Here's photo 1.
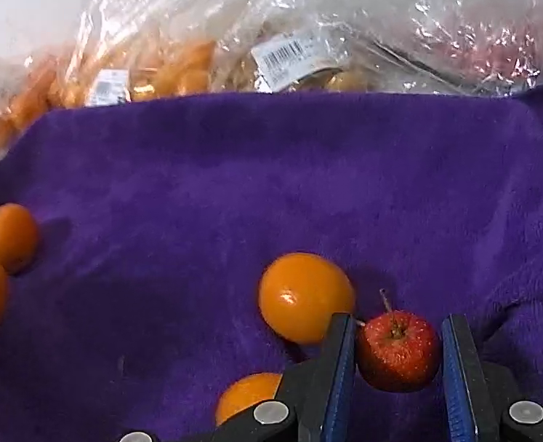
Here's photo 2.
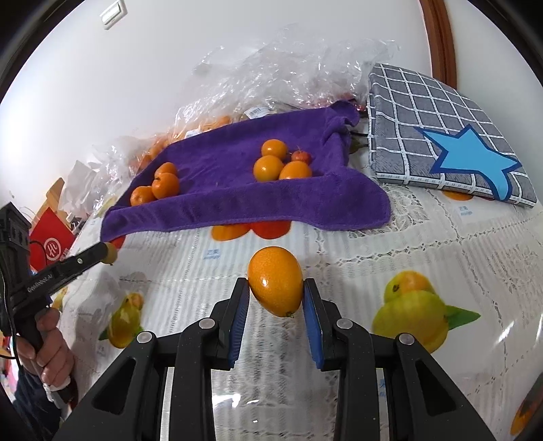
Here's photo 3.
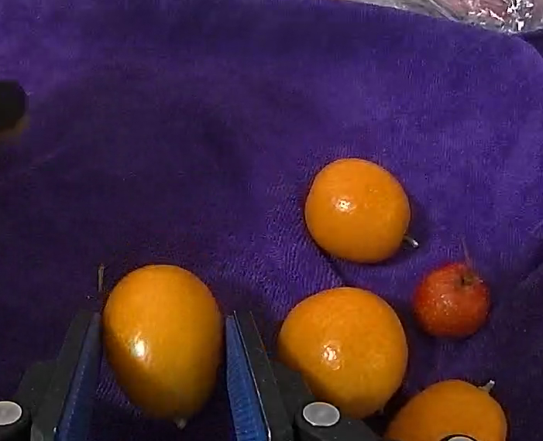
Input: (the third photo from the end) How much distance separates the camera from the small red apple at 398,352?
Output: 10.1 centimetres
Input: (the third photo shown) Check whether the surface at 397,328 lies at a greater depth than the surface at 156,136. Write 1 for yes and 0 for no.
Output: 0
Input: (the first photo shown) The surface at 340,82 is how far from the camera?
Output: 25.2 centimetres
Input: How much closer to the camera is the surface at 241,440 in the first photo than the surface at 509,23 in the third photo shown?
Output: 14.9 centimetres
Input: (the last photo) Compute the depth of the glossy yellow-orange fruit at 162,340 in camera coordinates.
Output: 10.7 centimetres
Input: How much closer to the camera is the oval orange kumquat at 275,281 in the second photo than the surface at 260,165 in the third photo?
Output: 7.1 centimetres
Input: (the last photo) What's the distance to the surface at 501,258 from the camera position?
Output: 15.2 centimetres
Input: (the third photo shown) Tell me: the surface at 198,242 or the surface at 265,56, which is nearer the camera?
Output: the surface at 198,242
